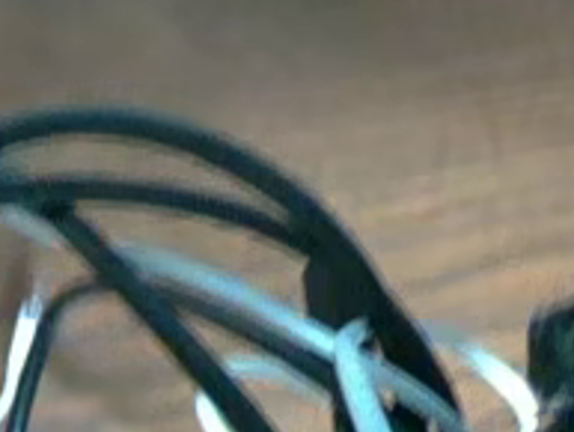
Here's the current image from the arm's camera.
Compute the norm of the vector from point column 31, row 361 to point column 25, row 397. Measure in centimetres. Digits only. -> 1.1
Measured from the camera, is point column 25, row 397 farther than point column 468, row 138? Return a boolean. -> false
Estimate the distance from the camera to point column 239, row 120. Measure in centimetres. Digits only. -> 33.4
How far into the scene is point column 492, row 311, counting from the camera? Measure in centimetres. Digits only. -> 33.6
From this vantage point, how far off is point column 31, row 361? Measure in centimetres. Digits only. -> 30.2
